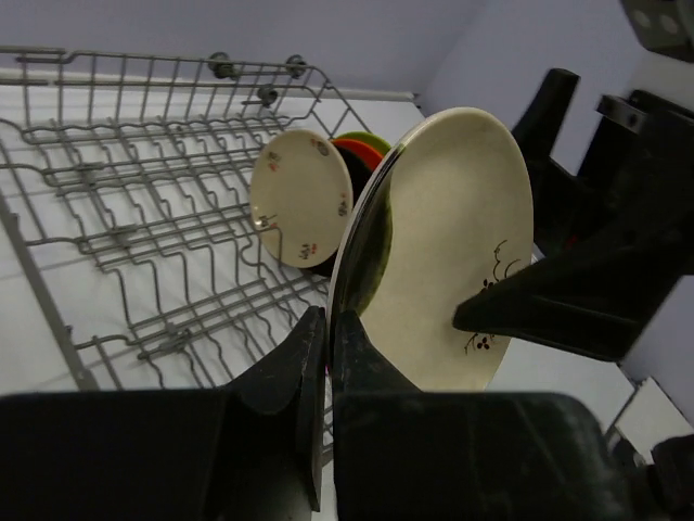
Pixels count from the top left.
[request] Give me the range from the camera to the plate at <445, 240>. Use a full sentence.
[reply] From where the picture was taken, the plate at <445, 240> is about 198 millimetres away.
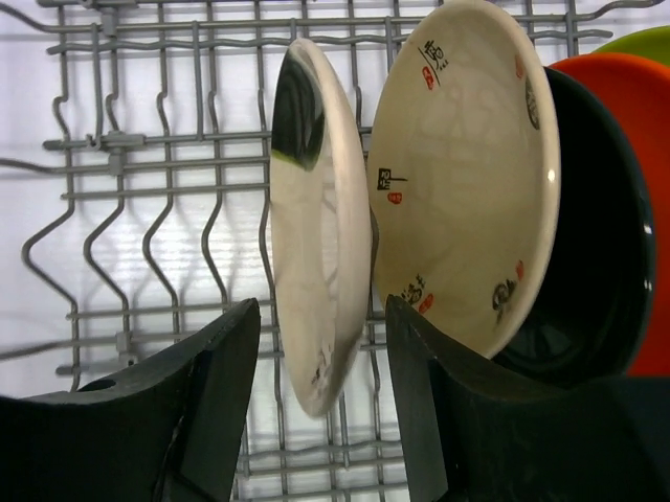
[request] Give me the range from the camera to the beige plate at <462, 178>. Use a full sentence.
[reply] From where the picture was taken, the beige plate at <462, 178> is about 174 millimetres away.
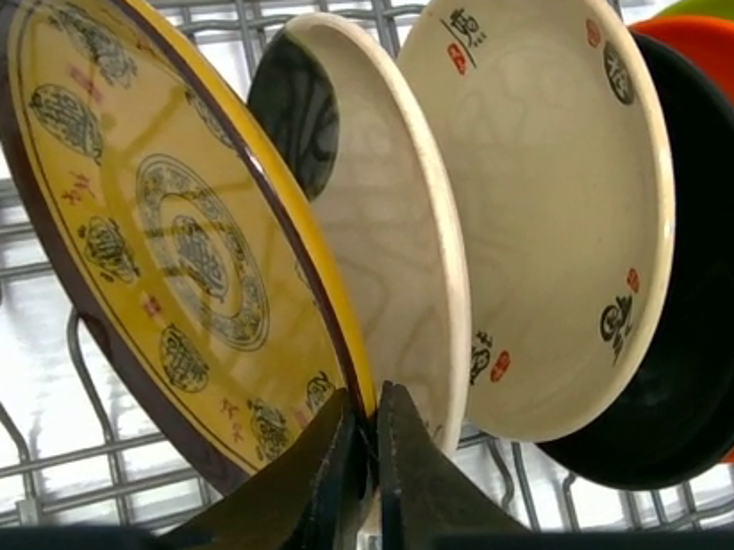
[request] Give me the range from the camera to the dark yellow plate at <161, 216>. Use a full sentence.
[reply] From where the picture was taken, the dark yellow plate at <161, 216> is about 186 millimetres away.
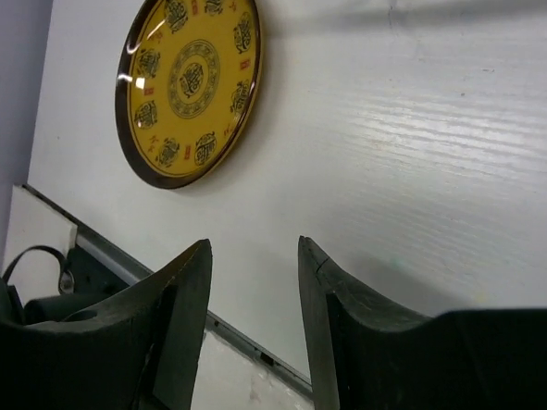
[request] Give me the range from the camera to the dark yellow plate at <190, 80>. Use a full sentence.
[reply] From where the picture was taken, the dark yellow plate at <190, 80> is about 254 millimetres away.
